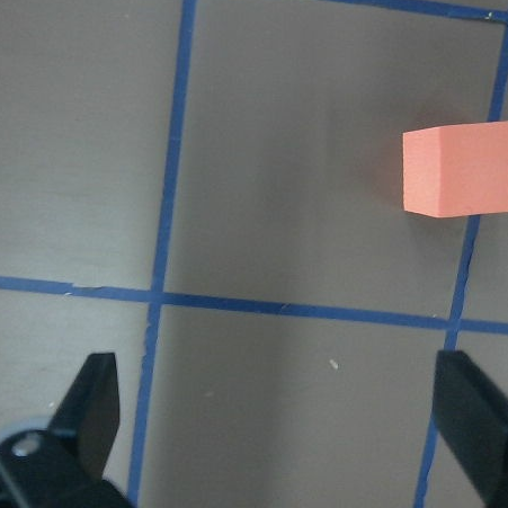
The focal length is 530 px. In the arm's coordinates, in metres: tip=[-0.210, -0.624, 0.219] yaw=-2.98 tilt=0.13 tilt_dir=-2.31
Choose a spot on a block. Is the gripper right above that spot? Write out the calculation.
Block: at (461, 169)
Going straight down, the gripper lands at: (226, 246)
Error right in the image ≈ 0.152 m
Error up in the image ≈ 0.056 m
Image right, in the arm's axes = (cos(yaw), sin(yaw)) = (cos(-2.98), sin(-2.98)) = (-0.987, -0.161)
Image up, in the arm's axes = (-sin(yaw), cos(yaw)) = (0.161, -0.987)
Move = error right · image right + error up · image up = 0.152 · (-0.987, -0.161) + 0.056 · (0.161, -0.987) = (-0.141, -0.080) m
New position = tip + move = (-0.210, -0.624) + (-0.141, -0.080) = (-0.351, -0.704) m
Distance to move = √((-0.141)² + (-0.080)²) = 0.162 m
Lined up (within 0.02 m)? 0.162 ≥ 0.02, so no
